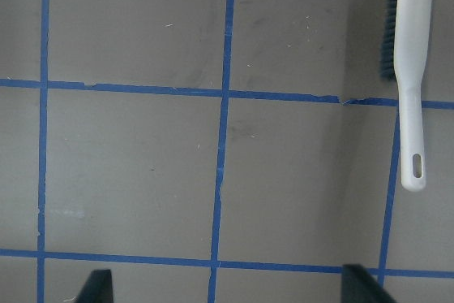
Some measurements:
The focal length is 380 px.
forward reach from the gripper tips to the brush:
30.5 cm
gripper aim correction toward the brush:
23.3 cm right; 13.5 cm up
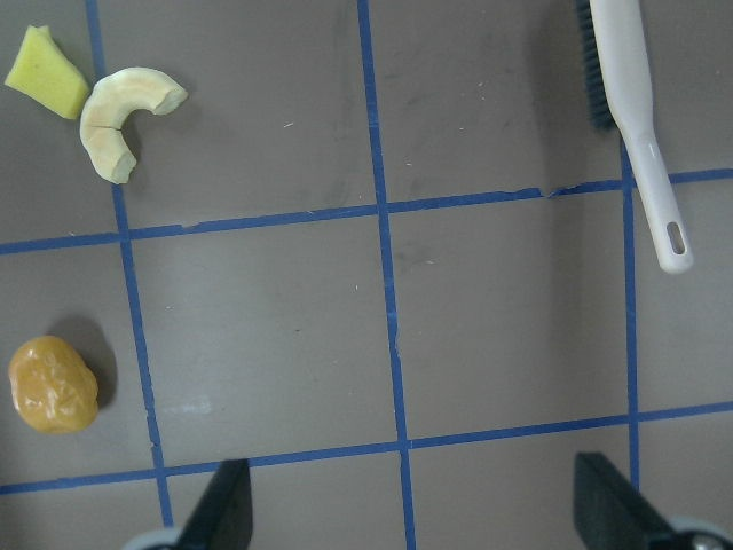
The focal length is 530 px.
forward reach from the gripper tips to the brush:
30.7 cm
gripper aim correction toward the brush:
19.0 cm right; 21.7 cm up
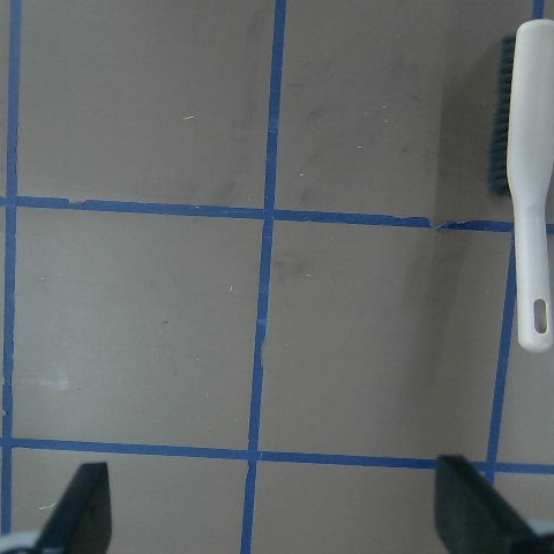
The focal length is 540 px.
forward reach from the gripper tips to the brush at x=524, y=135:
30.6 cm
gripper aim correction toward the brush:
23.3 cm right; 14.7 cm up
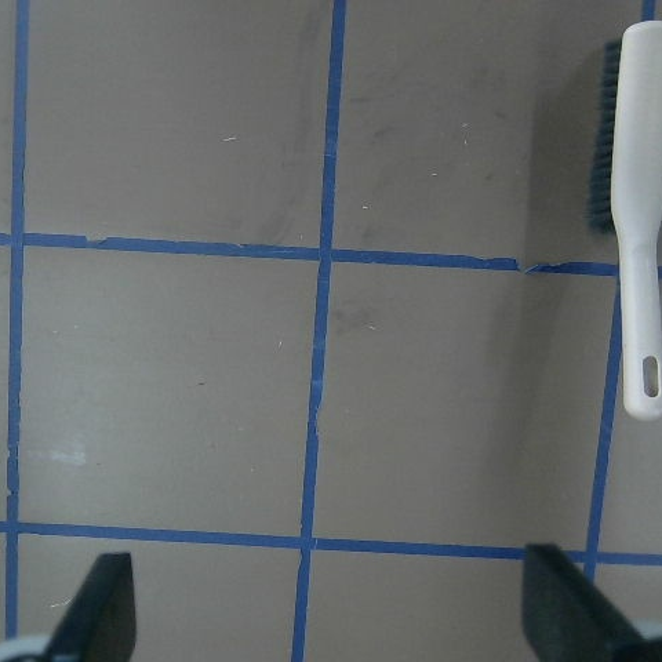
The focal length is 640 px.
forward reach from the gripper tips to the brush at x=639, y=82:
30.2 cm
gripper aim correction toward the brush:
23.5 cm right; 20.0 cm up
